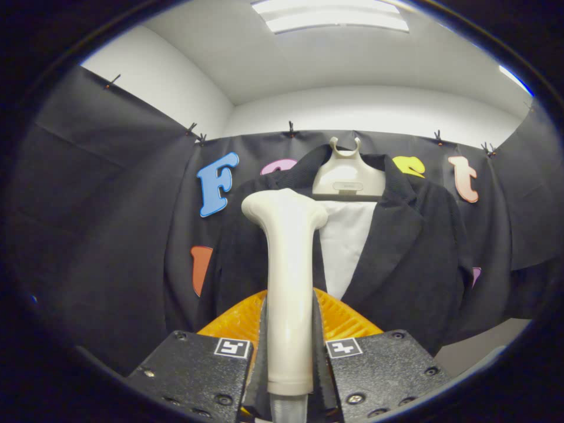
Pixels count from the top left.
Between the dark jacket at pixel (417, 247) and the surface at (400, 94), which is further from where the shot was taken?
The surface at (400, 94) is farther.
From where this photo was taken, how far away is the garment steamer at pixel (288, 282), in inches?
4.4 inches or so.
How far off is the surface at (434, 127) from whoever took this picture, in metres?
Roughly 0.924 metres.
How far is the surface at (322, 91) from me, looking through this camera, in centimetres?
Roughly 150.6 centimetres from the viewpoint.
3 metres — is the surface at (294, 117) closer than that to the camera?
Yes.
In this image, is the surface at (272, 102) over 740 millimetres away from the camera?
Yes.
